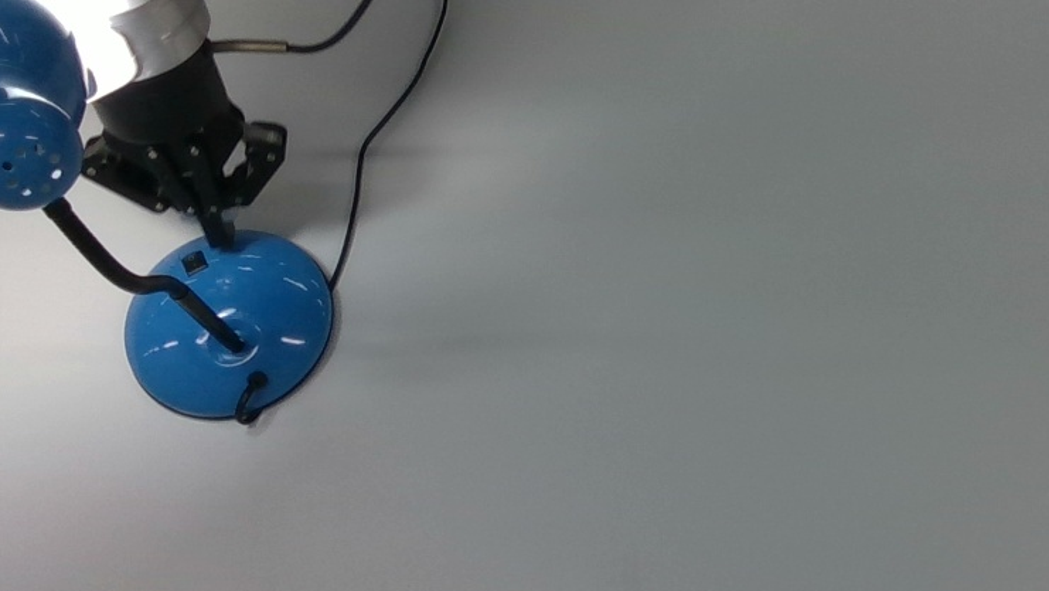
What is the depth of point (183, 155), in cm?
79.0
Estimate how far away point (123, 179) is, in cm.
80.4
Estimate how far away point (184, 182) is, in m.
0.82
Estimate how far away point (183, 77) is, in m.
0.72
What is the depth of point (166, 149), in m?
0.79
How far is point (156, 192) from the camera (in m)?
0.82
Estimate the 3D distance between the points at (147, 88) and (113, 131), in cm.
4.6
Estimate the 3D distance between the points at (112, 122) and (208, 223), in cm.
12.0
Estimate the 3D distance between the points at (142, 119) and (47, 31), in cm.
7.5
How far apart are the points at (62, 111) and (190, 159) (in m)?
0.11
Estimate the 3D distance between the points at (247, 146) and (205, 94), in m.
0.06
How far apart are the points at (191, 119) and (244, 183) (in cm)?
7.6
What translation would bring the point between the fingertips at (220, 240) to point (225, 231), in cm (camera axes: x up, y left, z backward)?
0.5, -1.0, 1.6
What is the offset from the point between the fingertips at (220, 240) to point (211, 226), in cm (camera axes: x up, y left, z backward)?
0.9, -0.4, 2.7
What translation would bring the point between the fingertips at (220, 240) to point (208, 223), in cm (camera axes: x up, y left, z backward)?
1.0, -0.4, 3.0
